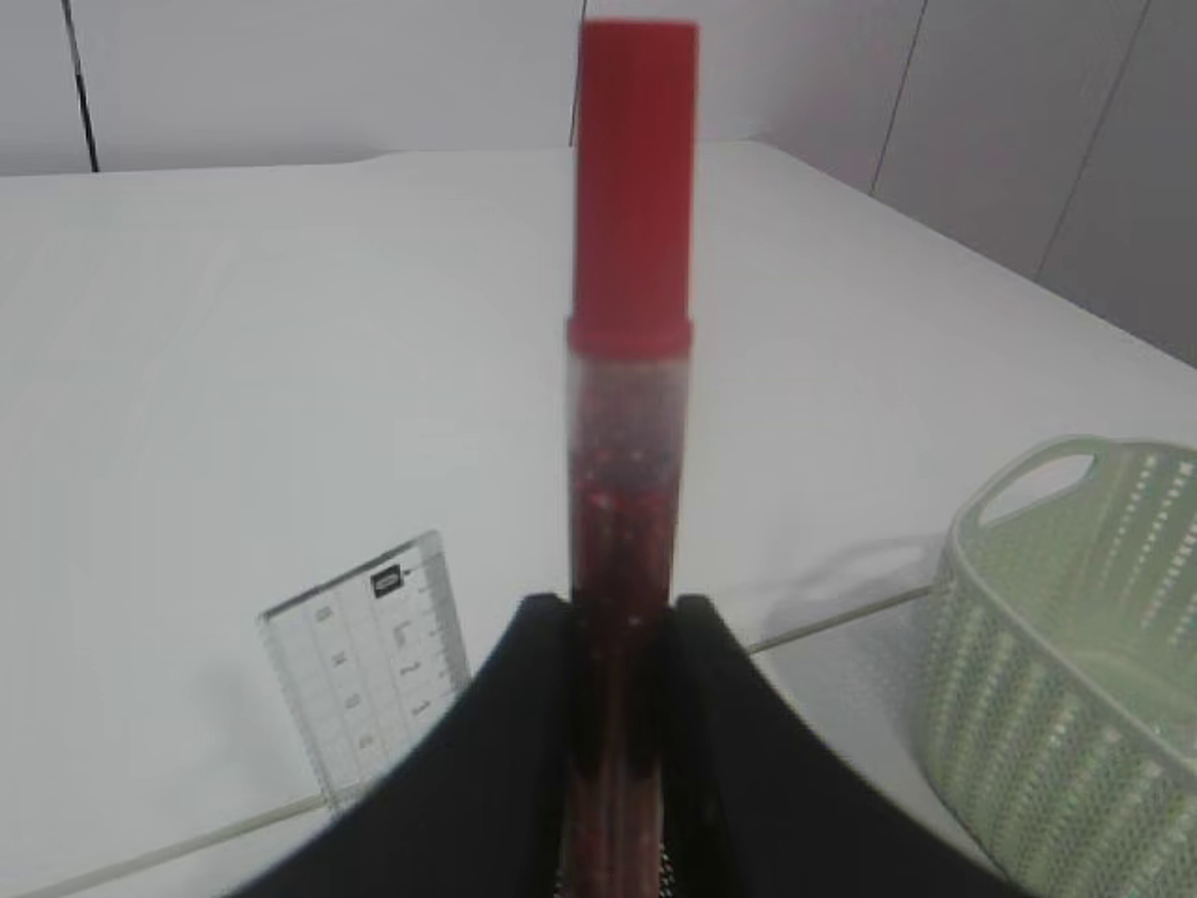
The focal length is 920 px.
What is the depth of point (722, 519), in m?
0.421
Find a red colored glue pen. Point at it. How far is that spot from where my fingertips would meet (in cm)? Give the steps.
Where the fingertips would meet: pixel (616, 659), depth ≈ 12.0 cm
Red colored glue pen: pixel (629, 326), depth ≈ 9.4 cm
Forward = object depth - fingertip depth = 9.4 - 12.0 = -2.6 cm
Right of the fingertips ≈ 0.1 cm
Down from the fingertips ≈ -4.1 cm
Total distance = √(forward² + right² + down²) = √((-2.6)² + 0.1² + (-4.1)²) = 4.9 cm
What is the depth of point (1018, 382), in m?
0.570
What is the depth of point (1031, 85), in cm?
105.0
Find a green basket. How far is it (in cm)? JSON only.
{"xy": [1057, 728], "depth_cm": 25.0}
